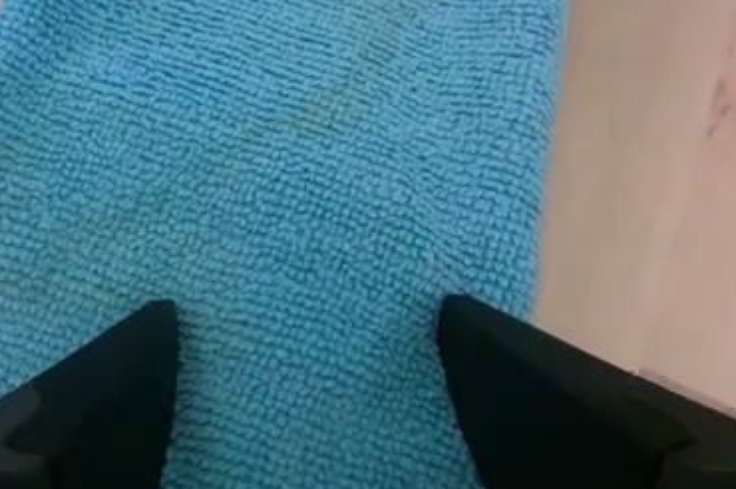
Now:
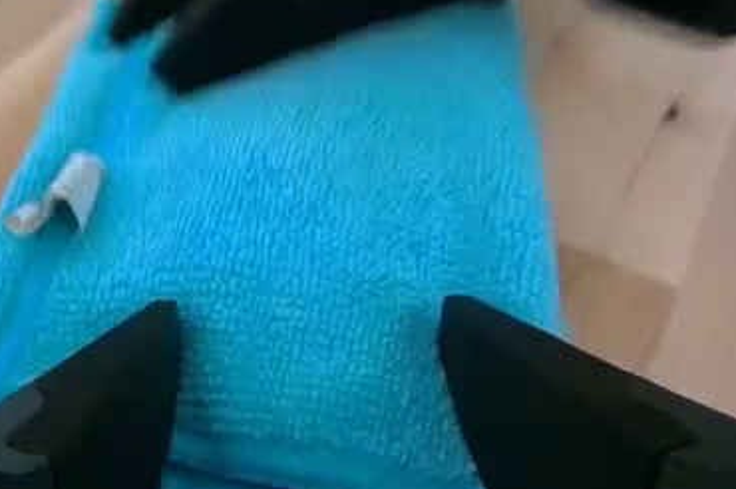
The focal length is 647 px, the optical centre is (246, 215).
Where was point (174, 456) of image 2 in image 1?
moved
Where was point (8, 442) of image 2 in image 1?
on the gripper
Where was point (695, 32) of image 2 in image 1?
moved
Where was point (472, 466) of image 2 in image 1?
on the gripper
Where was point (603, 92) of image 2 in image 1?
out of view
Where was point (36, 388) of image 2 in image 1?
on the gripper
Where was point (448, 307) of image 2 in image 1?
on the gripper
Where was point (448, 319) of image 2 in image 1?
on the gripper
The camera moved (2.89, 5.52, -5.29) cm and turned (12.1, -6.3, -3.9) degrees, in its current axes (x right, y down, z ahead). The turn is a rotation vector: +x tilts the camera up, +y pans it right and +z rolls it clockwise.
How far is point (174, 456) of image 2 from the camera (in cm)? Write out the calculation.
Match in image 1: it moved, so can't triangulate
Depth ~ 9.9 cm
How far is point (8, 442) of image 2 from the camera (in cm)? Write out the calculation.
Match in image 1: it moves with the camera, so can't triangulate
Depth ~ 6.1 cm
